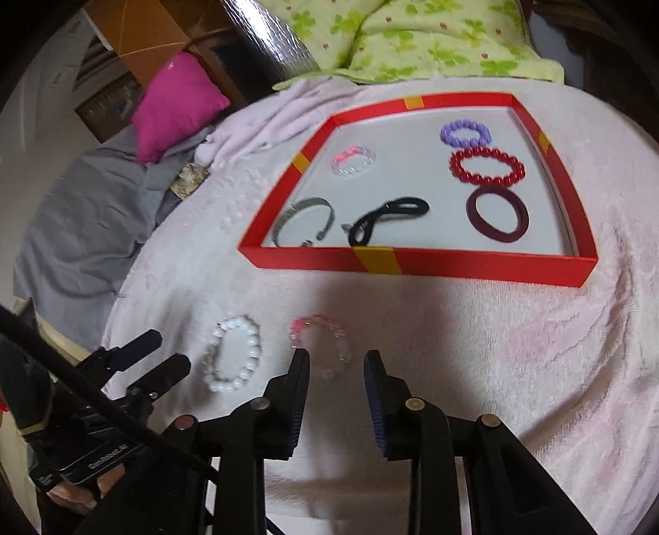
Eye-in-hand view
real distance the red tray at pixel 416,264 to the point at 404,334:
4.2 cm
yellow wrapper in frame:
no
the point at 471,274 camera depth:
13.4 cm
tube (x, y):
not in view
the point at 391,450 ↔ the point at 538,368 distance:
9.5 cm
